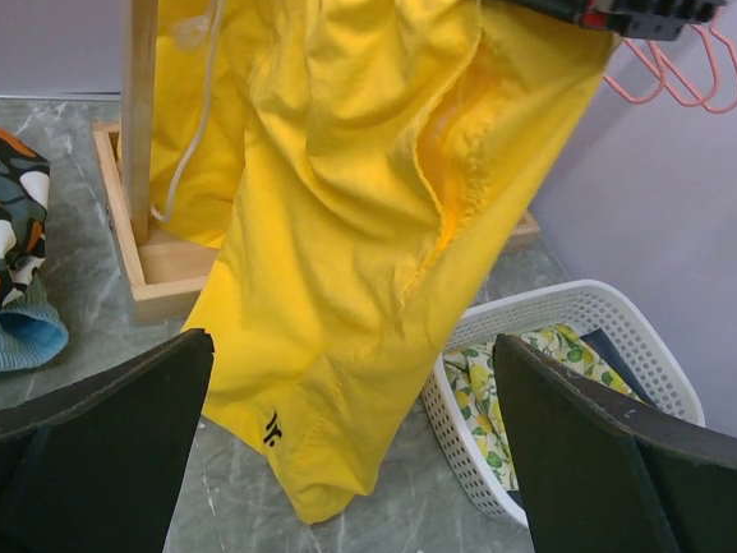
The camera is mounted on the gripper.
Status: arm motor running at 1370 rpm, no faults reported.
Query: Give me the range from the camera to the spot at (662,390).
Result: about 639 mm
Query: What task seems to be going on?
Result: A robot seems to be handling laundry, with a yellow garment held up.
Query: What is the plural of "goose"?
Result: Geese.
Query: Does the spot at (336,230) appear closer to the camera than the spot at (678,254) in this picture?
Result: yep
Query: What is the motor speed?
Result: The arm motor is running at 1370 rpm.
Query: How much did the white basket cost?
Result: Can't tell from the photo.
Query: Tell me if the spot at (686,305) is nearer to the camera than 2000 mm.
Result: yep
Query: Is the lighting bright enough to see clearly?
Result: Yes, the scene is evenly lit and most things are easy to see.
